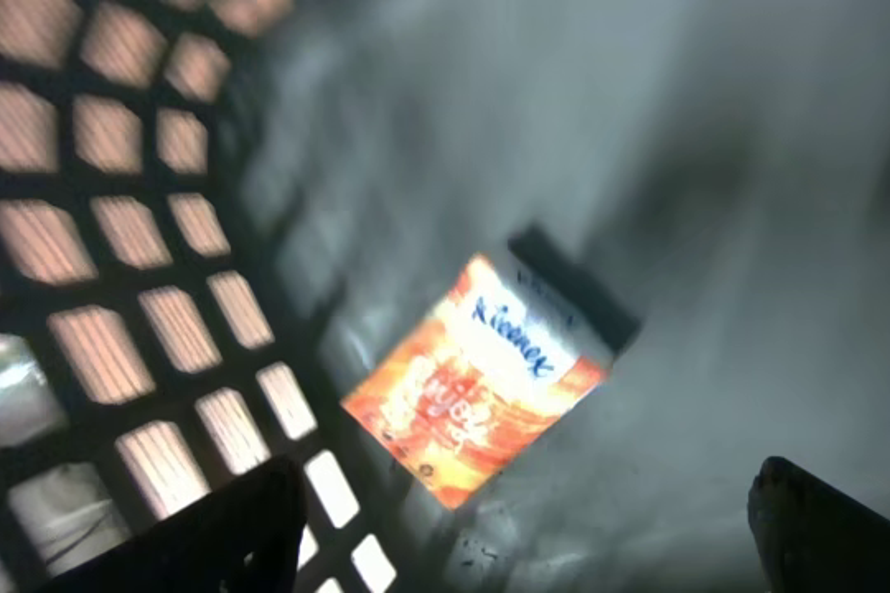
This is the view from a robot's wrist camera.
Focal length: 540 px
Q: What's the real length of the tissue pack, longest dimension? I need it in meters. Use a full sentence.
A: At full length, the tissue pack measures close to 0.075 m.
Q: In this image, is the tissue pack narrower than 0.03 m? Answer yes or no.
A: no
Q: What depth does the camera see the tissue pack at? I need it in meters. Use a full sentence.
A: The depth of the tissue pack is 0.166 m.
